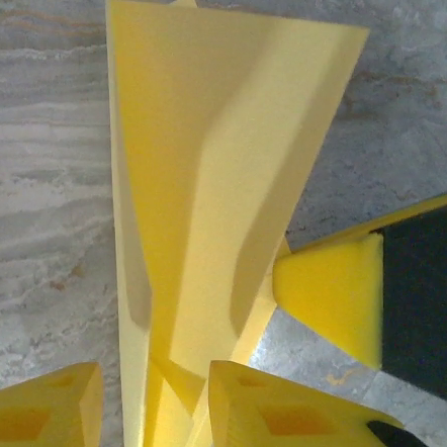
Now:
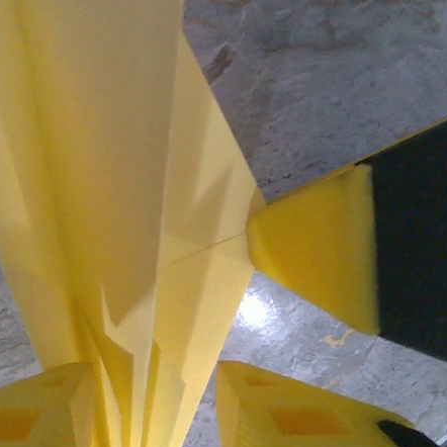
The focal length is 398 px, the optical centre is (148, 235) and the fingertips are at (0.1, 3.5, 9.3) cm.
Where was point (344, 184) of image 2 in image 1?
[359, 247]
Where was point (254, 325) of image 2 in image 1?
[265, 360]
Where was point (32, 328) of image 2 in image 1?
[72, 352]
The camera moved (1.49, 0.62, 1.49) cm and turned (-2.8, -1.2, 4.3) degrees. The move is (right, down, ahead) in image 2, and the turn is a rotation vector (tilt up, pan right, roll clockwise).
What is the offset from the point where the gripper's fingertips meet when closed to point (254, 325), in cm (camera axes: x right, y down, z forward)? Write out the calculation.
In image 1: (265, 360)
Lens distortion: small
Without the rotation = (265, 360) rotated by (2.8, 1.2, -4.3) degrees = (281, 330)
Shift in x = 281 - 254 = 27 px
Pixels from centre = 281 - 148 = 133 px
Depth = (focal length * move right - pixels from centre * move ahead) / shift = (398 * 1.49 - 133 * 1.49) / 27 = (593.02 - 198.17) / 27 = 394.85 / 27 = 14.6 cm
Right of the camera = (x - centre x) * depth / focal length = (254 - 148) * 14.6 / 398 = 3.9 cm
Down from the camera = (y - centre y) * depth / focal length = (325 - 235) * 14.6 / 398 = 3.3 cm
From the fingertips = (right, down, depth) - fingertips = (3.9, 3.3, 14.6) - (0.1, 3.5, 9.3) = (3.8, -0.2, 5.3) cm
Would closing now pinch that exact spot? no
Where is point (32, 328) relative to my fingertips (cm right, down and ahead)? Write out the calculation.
In image 1: (72, 352)
Lens distortion: small
Without the rotation = (72, 352) rotated by (2.8, 1.2, -4.3) degrees = (90, 336)
Shift in x = 90 - 32 = 58 px
Pixels from centre = 90 - 148 = -58 px
Depth = (focal length * move right - pixels from centre * move ahead) / shift = (398 * 1.49 - (-58) * 1.49) / 58 = (593.02 - (-86.42)) / 58 = 679.44 / 58 = 11.7 cm
Right of the camera = (x - centre x) * depth / focal length = (32 - 148) * 11.7 / 398 = -3.4 cm
Down from the camera = (y - centre y) * depth / focal length = (328 - 235) * 11.7 / 398 = 2.7 cm
From the fingertips = (right, down, depth) - fingertips = (-3.4, 2.7, 11.7) - (0.1, 3.5, 9.3) = (-3.5, -0.8, 2.4) cm
Would closing now pinch that exact spot? no
